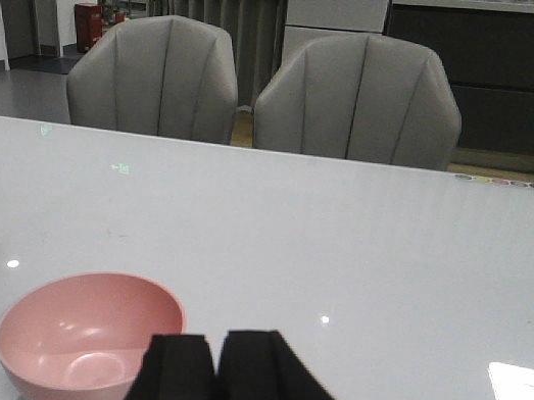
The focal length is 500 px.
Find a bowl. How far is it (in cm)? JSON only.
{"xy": [71, 342], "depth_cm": 40.6}
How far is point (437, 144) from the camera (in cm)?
114.6
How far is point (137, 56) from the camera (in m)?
1.400
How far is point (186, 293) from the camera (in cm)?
51.2
